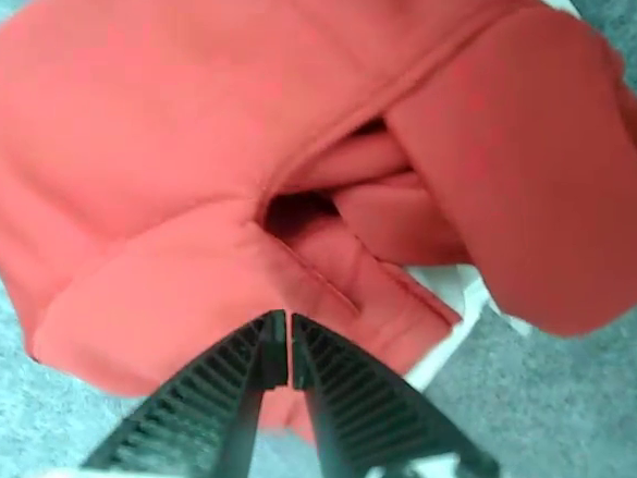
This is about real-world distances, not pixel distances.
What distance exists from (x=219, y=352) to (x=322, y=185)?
0.157 ft

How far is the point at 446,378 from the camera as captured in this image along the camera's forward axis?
0.205 m

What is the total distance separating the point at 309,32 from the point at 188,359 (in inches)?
4.24

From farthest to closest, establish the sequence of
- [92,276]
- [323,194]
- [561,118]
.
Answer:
[92,276], [323,194], [561,118]

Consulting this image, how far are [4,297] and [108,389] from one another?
0.074 m

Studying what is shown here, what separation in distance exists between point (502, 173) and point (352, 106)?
0.119 ft

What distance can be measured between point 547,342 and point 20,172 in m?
0.199

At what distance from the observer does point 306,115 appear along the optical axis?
0.381 feet

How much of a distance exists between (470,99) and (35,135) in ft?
0.396

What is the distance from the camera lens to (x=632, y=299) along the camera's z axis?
4.72 inches

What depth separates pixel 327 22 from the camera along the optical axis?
0.382 feet

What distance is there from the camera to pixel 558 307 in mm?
119

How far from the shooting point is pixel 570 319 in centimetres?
12.1

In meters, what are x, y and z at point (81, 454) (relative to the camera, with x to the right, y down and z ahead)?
(-0.115, 0.105, 0.238)

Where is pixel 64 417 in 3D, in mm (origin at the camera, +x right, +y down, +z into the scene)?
(-121, 85, 234)

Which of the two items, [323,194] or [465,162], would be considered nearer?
[465,162]

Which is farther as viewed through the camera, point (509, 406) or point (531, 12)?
point (509, 406)

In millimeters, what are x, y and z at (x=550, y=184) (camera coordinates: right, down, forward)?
(50, -12, 106)

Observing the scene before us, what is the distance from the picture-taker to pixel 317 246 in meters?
0.131

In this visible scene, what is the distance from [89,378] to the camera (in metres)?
0.190

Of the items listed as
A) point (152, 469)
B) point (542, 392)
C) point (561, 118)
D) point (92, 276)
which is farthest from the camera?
point (542, 392)

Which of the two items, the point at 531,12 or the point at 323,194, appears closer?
the point at 531,12

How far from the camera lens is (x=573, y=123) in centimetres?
10.5
